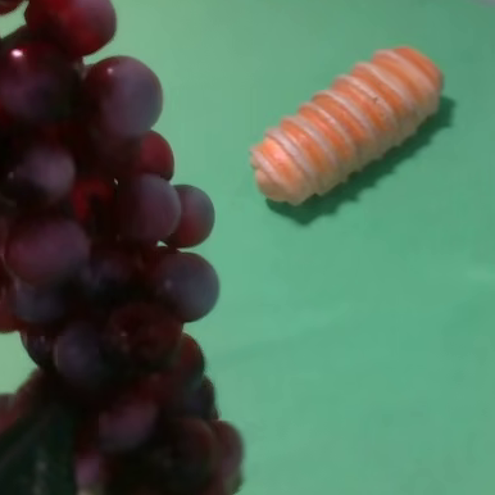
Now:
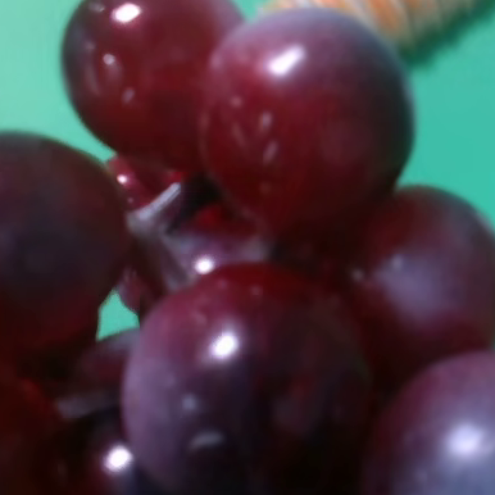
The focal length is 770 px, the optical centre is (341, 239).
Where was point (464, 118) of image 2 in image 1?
[399, 219]
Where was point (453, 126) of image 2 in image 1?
[391, 224]
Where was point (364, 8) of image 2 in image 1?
[328, 144]
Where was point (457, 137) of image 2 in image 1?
[394, 232]
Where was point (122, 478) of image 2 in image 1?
moved
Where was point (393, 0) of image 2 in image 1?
[345, 139]
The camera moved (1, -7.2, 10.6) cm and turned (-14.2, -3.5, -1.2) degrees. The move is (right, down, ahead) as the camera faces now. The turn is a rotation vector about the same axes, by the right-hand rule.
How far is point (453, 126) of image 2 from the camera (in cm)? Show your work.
Match in image 1: (391, 224)
Lens distortion: small
With the camera's turn undone = (391, 224) rotated by (14.2, 3.5, 1.2) degrees = (444, 29)
Parallax in y = 29 − 126 = -97 px
Pixels from centre = 29 − 239 = -210 px
Depth = (focal length × move down − pixels from centre × move ahead) ÷ parallax = (770 × (-7.2) − (-210) × 10.6) ÷ (-97) = (-5544 − (-2226)) ÷ (-97) = -3318 ÷ (-97) = 34.2 cm
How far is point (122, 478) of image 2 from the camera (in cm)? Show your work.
Match in image 1: it moved, so can't triangulate
Depth by eye ≈ 8.8 cm
